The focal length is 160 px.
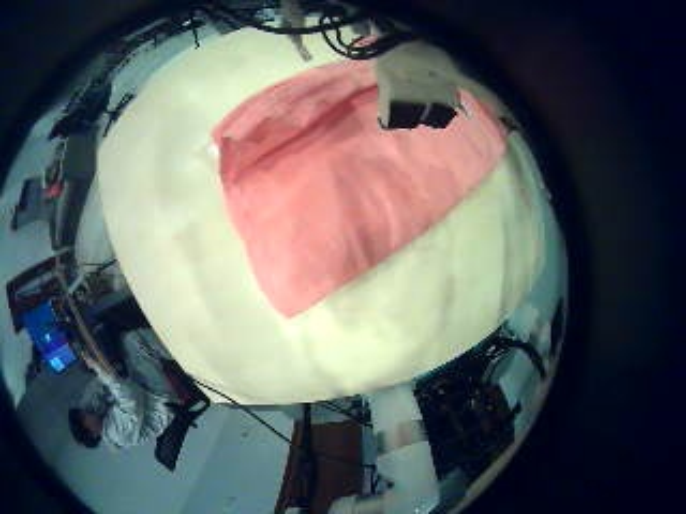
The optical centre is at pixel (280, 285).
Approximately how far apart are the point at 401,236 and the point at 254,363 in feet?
0.891

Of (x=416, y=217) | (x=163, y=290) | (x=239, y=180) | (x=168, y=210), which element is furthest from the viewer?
(x=163, y=290)

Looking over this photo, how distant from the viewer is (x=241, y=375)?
0.278m

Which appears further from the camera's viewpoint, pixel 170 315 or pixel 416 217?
pixel 170 315

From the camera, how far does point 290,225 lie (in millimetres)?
140

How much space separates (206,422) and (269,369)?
6.528 feet

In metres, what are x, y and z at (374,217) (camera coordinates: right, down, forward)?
(0.079, -0.057, 0.117)

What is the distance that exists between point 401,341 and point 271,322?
19.3cm

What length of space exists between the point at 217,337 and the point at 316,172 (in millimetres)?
265

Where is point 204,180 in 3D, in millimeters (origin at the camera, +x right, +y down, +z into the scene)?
(-93, -128, 164)

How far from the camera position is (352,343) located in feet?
0.672

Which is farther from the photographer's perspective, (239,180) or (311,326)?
(311,326)

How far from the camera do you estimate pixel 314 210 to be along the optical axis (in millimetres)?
130

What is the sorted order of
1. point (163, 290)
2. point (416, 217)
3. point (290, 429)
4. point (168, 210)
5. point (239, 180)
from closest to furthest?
point (416, 217) → point (239, 180) → point (168, 210) → point (163, 290) → point (290, 429)

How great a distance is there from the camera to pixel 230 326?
0.772 feet

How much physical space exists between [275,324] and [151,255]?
0.235 metres

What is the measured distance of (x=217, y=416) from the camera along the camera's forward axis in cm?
144.1

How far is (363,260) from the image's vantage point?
133 mm

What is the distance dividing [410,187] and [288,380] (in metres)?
0.314

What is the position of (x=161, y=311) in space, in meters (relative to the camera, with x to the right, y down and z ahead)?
(-0.228, 0.052, 0.263)

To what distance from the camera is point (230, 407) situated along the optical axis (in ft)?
5.055

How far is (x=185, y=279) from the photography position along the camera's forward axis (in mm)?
221

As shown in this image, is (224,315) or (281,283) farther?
(224,315)
